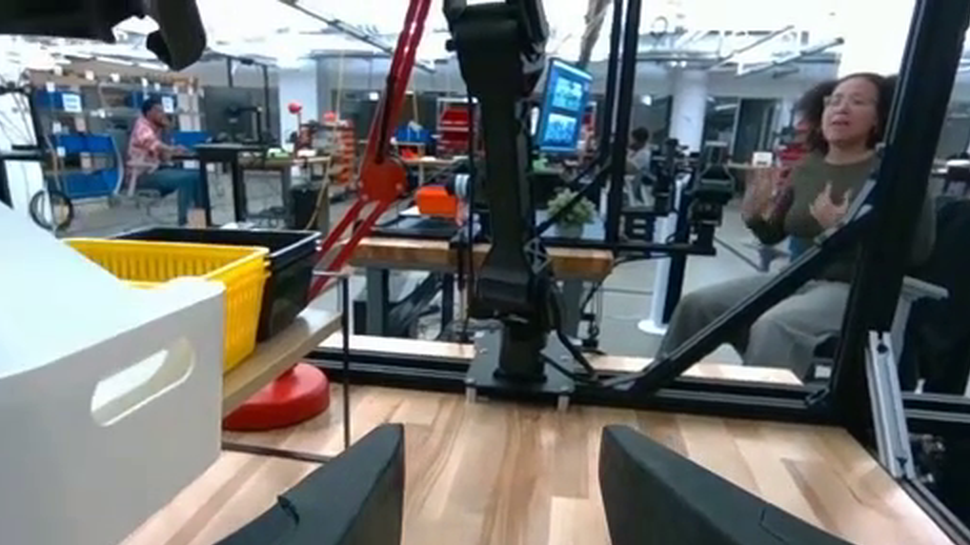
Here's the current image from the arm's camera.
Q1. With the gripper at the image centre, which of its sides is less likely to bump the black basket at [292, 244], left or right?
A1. right

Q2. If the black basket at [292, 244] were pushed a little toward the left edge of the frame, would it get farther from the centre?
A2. yes

